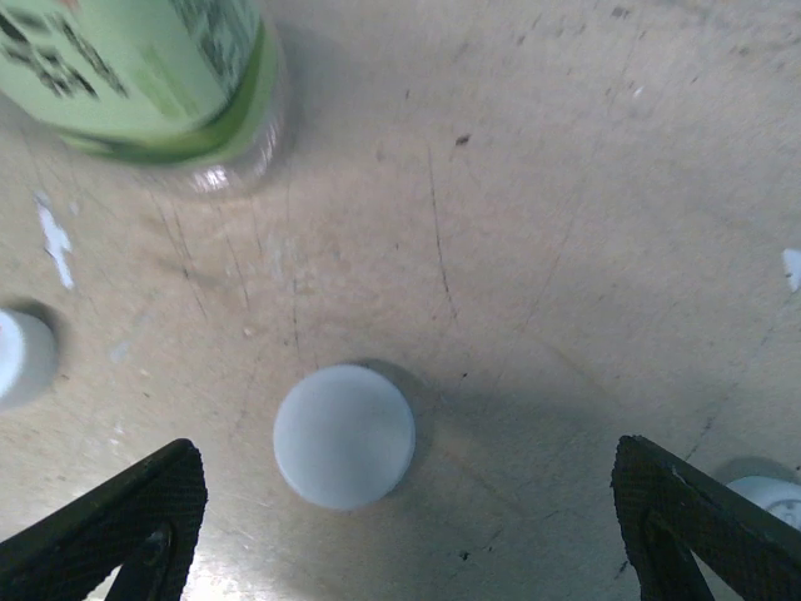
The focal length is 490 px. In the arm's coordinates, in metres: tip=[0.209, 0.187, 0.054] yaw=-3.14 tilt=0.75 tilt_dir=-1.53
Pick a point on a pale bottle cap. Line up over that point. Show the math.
Pale bottle cap: at (346, 435)
Going straight down, the gripper lands at: (414, 455)
Gap right in the image: about -0.020 m
Gap up in the image: about 0.005 m
Image right, in the arm's axes = (cos(yaw), sin(yaw)) = (cos(-3.14), sin(-3.14)) = (-1.000, -0.002)
Image up, in the arm's axes = (-sin(yaw), cos(yaw)) = (0.002, -1.000)
Move = gap right * image right + gap up * image up = -0.020 * (-1.000, -0.002) + 0.005 * (0.002, -1.000) = (0.020, -0.005) m
New position = tip + move = (0.209, 0.187) + (0.020, -0.005) = (0.229, 0.182) m
Length of the move = sqrt(0.020^2 + (-0.005)^2) = 0.021 m
Already lined up (within 0.02 m)? 0.021 >= 0.02, so no
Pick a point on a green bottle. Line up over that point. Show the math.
Green bottle: at (137, 69)
Going straight down, the gripper lands at: (414, 455)
Gap right in the image: about -0.057 m
Gap up in the image: about 0.080 m
Image right, in the arm's axes = (cos(yaw), sin(yaw)) = (cos(-3.14), sin(-3.14)) = (-1.000, -0.002)
Image up, in the arm's axes = (-sin(yaw), cos(yaw)) = (0.002, -1.000)
Move = gap right * image right + gap up * image up = -0.057 * (-1.000, -0.002) + 0.080 * (0.002, -1.000) = (0.057, -0.080) m
New position = tip + move = (0.209, 0.187) + (0.057, -0.080) = (0.266, 0.107) m
Length of the move = sqrt(0.057^2 + (-0.080)^2) = 0.098 m
Already lined up (within 0.02 m)? 0.098 >= 0.02, so no
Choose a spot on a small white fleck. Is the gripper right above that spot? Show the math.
Small white fleck: at (54, 241)
Going straight down, the gripper lands at: (414, 455)
Gap right in the image: about -0.123 m
Gap up in the image: about 0.069 m
Image right, in the arm's axes = (cos(yaw), sin(yaw)) = (cos(-3.14), sin(-3.14)) = (-1.000, -0.002)
Image up, in the arm's axes = (-sin(yaw), cos(yaw)) = (0.002, -1.000)
Move = gap right * image right + gap up * image up = -0.123 * (-1.000, -0.002) + 0.069 * (0.002, -1.000) = (0.123, -0.069) m
New position = tip + move = (0.209, 0.187) + (0.123, -0.069) = (0.332, 0.118) m
Length of the move = sqrt(0.123^2 + (-0.069)^2) = 0.141 m
Lined up (within 0.02 m)? 0.141 >= 0.02, so no
